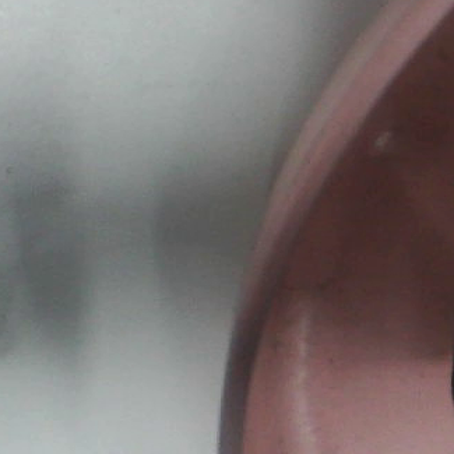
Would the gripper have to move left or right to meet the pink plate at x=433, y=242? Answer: right
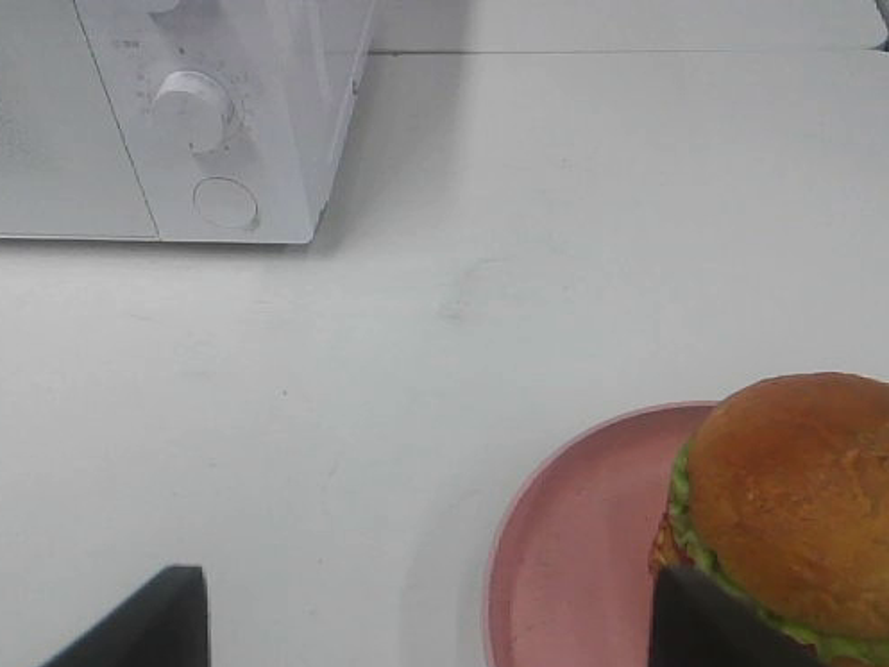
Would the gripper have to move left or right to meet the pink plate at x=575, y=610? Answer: right
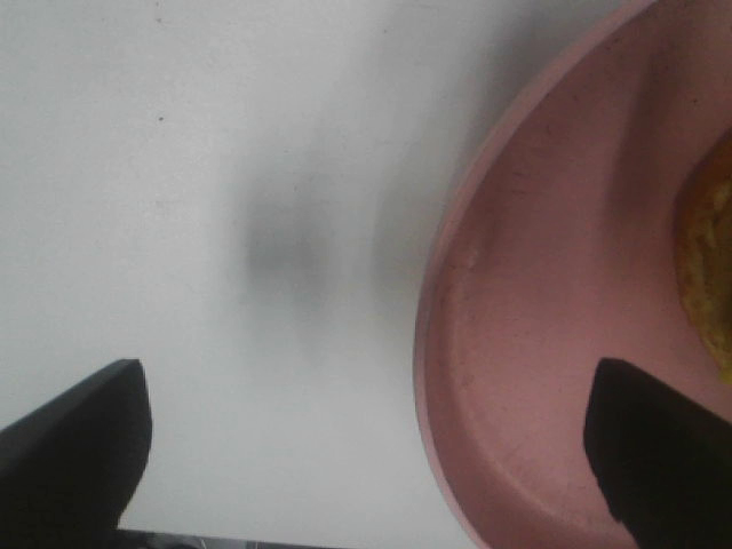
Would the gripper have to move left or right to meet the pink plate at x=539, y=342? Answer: right
